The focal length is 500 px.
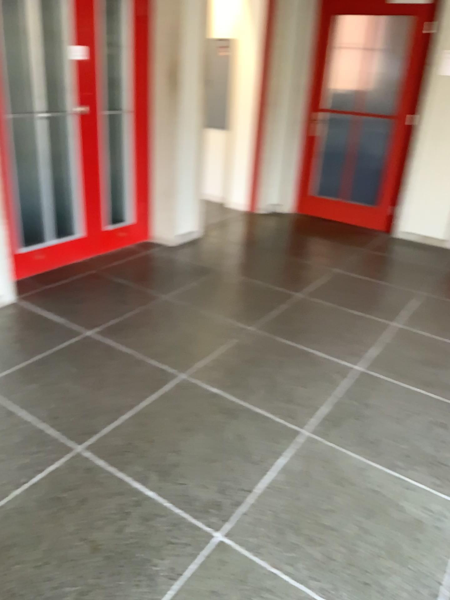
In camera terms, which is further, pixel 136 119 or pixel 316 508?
pixel 136 119

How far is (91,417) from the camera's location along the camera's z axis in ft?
7.25

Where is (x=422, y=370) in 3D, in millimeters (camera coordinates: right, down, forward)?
(1080, 397, 2781)

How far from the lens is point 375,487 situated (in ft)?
6.45

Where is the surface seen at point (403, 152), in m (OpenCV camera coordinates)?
(1.72, -1.42, 4.90)

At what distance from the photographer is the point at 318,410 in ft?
7.83

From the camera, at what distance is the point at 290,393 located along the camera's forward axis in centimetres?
249

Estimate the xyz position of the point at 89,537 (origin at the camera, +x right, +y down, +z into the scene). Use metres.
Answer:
(-0.45, 0.79, 1.67)

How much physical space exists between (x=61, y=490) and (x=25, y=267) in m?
2.00

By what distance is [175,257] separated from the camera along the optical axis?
4141 millimetres

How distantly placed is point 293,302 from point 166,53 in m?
2.14

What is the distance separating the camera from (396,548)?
1.72 m

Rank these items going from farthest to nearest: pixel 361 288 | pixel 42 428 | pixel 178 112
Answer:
1. pixel 178 112
2. pixel 361 288
3. pixel 42 428

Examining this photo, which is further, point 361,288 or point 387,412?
point 361,288

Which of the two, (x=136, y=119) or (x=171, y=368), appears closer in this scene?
(x=171, y=368)

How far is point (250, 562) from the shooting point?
63.9 inches

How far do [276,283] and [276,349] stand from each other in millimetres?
989

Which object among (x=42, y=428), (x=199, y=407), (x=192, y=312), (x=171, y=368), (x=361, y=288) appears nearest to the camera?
(x=42, y=428)

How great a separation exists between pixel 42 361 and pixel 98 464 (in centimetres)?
84

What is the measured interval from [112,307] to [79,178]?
1.08m

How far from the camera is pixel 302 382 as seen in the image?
2.59 metres

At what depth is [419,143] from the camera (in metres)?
4.75

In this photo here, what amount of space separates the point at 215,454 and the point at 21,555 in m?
0.78
